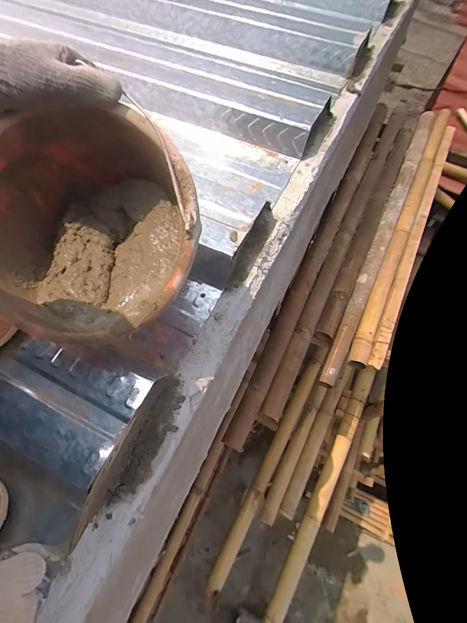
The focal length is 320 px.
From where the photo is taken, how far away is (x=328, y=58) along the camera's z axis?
735 millimetres

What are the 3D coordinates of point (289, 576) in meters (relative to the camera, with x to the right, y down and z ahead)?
(0.201, 0.944, 1.125)

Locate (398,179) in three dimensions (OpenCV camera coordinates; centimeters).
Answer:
(66.1, -52.8, 126.3)

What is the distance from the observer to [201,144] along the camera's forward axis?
24.76 inches

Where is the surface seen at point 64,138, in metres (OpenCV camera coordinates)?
(-0.192, -0.196, 0.358)

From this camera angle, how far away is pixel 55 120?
1.093 ft

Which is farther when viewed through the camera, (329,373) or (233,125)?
(329,373)

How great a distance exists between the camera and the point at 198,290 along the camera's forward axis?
1.589 feet

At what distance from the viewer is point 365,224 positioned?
116.8 centimetres

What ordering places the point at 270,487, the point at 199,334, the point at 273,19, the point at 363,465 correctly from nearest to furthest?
the point at 199,334 < the point at 273,19 < the point at 270,487 < the point at 363,465

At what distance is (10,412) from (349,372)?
1364 mm

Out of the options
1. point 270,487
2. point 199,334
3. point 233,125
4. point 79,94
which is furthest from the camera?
point 270,487

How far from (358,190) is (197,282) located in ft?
3.37

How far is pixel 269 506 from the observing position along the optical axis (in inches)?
47.16

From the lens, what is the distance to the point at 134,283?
362 mm

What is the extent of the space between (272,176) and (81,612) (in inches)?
26.12

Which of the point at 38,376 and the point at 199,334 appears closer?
the point at 38,376

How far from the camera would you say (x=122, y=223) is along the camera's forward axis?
0.41m

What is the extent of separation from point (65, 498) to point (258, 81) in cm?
76.4

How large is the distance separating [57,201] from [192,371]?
0.29 metres

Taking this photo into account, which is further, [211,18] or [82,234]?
[211,18]

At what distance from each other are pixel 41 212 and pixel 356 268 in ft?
3.14

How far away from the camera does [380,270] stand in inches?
42.81
